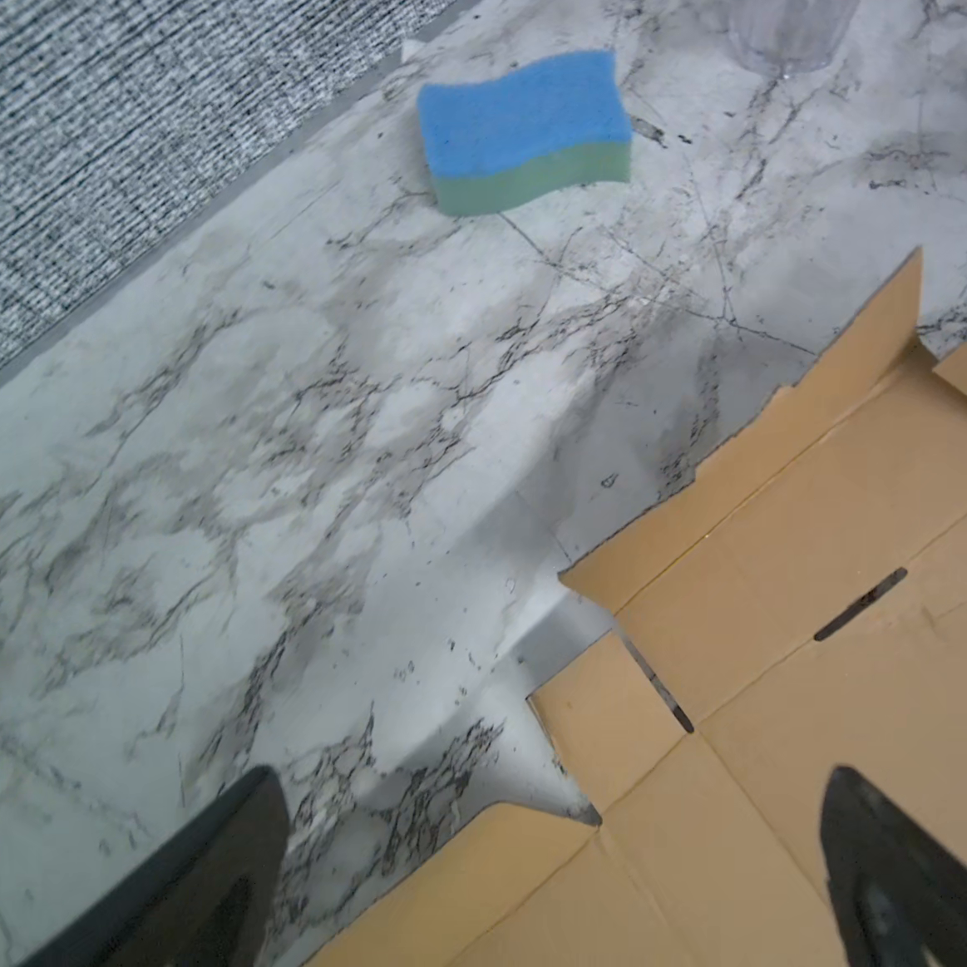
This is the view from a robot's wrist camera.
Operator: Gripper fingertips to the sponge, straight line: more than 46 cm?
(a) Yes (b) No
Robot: b
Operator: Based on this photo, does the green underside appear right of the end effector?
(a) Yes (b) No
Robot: a
